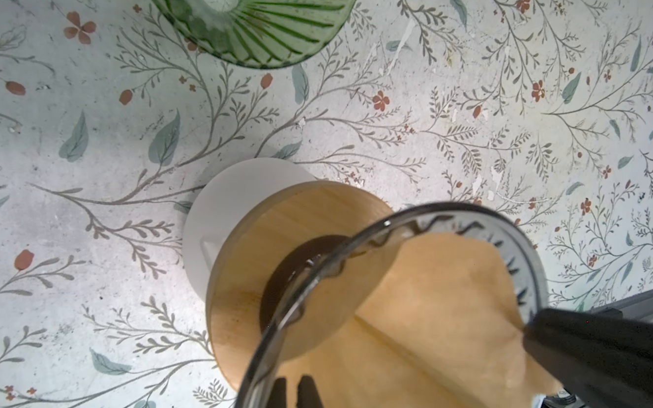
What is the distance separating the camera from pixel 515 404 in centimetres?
12.3

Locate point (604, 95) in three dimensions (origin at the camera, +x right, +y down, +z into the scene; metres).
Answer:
(0.293, -0.108, 0.390)

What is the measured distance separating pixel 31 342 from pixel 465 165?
341 mm

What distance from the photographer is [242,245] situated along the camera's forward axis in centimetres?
12.2

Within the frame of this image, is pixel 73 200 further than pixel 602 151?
No

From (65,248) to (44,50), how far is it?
9.9cm

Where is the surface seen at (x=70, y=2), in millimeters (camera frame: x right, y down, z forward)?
(-129, -95, 155)

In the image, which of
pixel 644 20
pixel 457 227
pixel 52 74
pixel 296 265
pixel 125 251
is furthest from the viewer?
pixel 644 20

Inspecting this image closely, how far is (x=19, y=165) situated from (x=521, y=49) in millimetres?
384

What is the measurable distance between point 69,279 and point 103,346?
1.82 inches

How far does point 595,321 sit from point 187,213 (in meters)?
0.193

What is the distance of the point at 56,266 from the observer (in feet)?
0.565

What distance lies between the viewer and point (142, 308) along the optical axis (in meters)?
0.200

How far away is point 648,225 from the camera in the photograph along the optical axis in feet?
1.637

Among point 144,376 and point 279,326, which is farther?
point 144,376

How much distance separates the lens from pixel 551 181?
14.85 inches

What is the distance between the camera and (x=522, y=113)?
1.097 ft

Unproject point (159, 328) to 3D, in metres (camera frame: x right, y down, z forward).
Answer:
(-0.111, 0.077, 0.207)

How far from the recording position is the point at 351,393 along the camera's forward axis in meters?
0.133

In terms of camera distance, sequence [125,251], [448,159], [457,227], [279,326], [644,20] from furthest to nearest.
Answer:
[644,20]
[448,159]
[125,251]
[457,227]
[279,326]

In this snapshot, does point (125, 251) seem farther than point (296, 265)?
Yes

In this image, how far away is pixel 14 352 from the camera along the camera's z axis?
0.557 ft

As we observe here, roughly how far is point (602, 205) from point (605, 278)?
10.6cm
